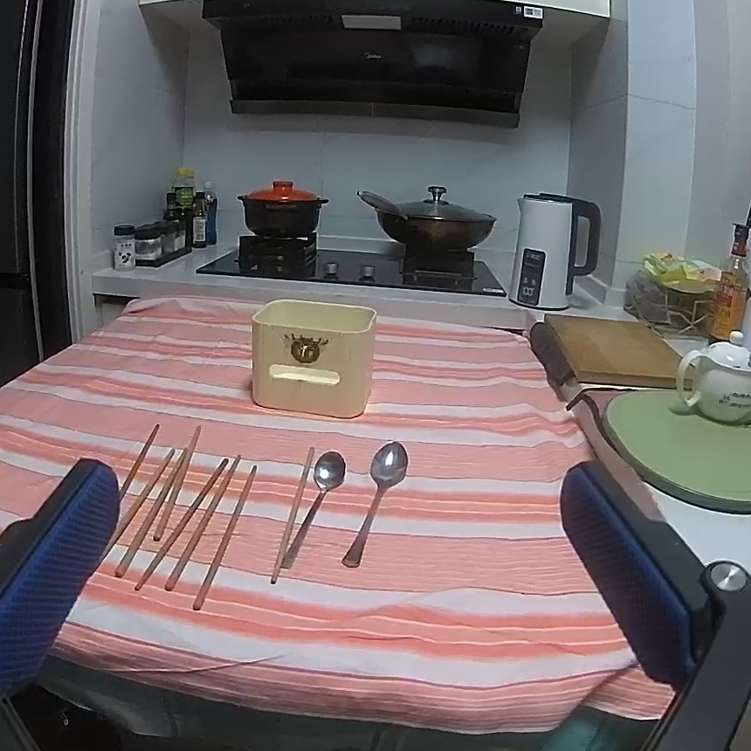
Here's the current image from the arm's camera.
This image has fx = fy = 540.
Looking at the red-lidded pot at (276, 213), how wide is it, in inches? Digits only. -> 8.1
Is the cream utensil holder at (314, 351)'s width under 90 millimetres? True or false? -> false
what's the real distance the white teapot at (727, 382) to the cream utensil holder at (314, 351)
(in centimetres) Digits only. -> 54.3
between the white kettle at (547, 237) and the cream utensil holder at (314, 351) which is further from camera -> white kettle
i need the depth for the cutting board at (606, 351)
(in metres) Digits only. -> 0.792
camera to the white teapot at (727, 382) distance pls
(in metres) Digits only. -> 0.526
